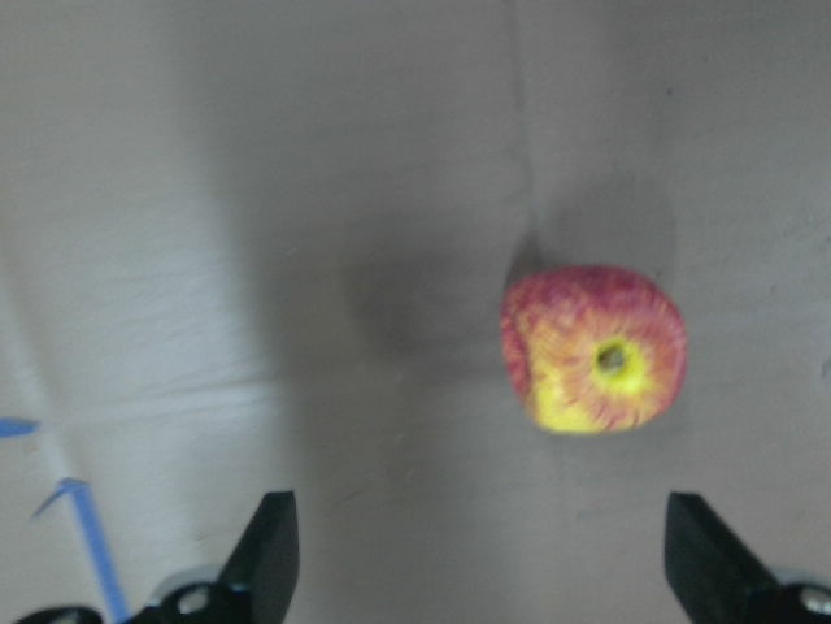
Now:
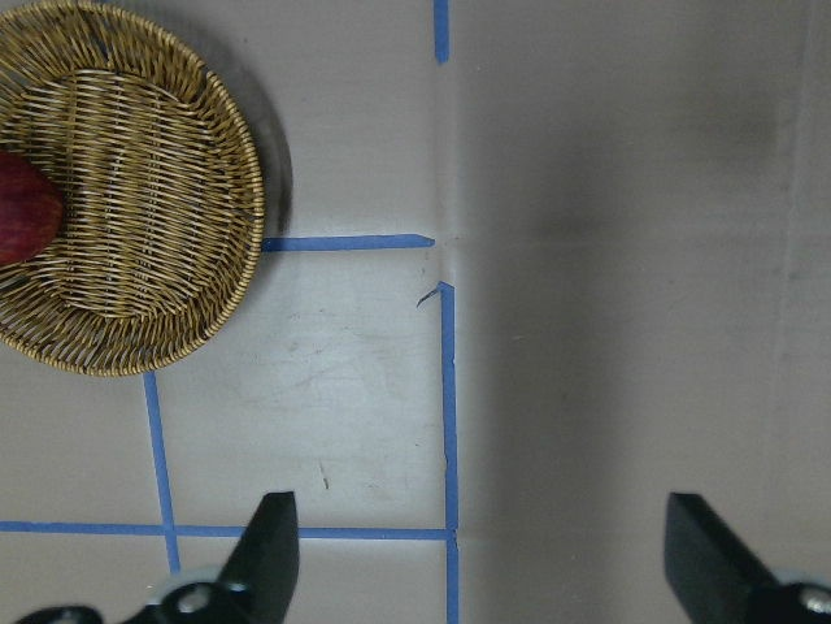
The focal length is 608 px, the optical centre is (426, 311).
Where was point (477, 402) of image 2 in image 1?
hidden
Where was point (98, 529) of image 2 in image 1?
out of view
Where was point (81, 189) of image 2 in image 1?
out of view
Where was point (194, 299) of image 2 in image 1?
out of view
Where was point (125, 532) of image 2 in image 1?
out of view
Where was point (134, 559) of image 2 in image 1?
out of view
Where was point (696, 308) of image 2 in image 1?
hidden
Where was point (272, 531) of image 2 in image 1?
on the gripper
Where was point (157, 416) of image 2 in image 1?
out of view
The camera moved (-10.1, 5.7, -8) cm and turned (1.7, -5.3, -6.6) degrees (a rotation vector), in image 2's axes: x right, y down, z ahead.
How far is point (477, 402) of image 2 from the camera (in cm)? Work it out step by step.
Same point in image 1: hidden, so can't triangulate
Depth ≈ 45.6 cm
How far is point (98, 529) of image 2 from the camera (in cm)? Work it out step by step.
Same point in image 1: out of view, so can't triangulate
Depth ≈ 51.1 cm
